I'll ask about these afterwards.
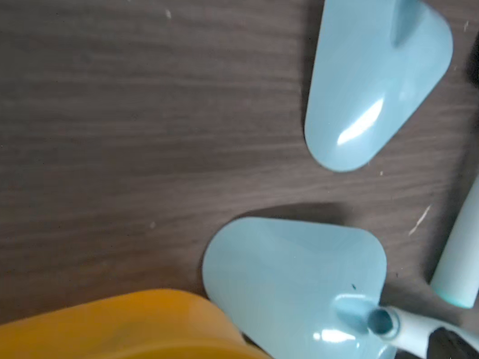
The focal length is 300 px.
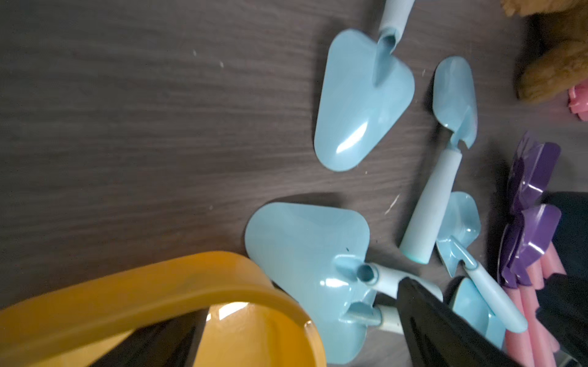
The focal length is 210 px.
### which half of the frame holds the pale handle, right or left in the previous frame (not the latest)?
Right

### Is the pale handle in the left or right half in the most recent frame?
Right

